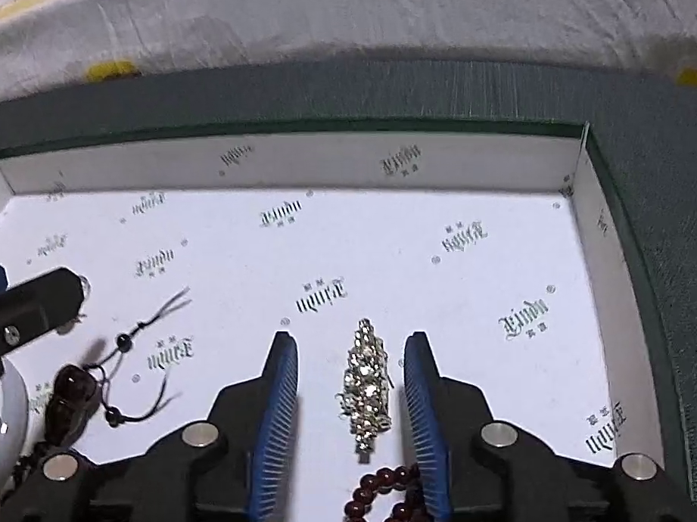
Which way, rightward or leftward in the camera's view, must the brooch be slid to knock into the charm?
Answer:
leftward
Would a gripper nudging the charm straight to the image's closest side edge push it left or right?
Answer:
left
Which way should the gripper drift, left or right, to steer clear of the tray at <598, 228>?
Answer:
left
